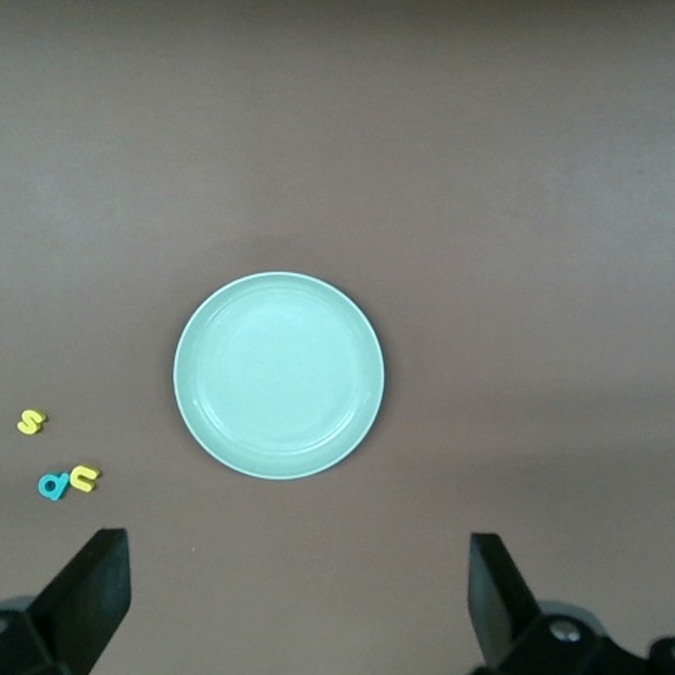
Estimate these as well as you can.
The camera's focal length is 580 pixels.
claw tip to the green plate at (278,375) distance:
407 mm
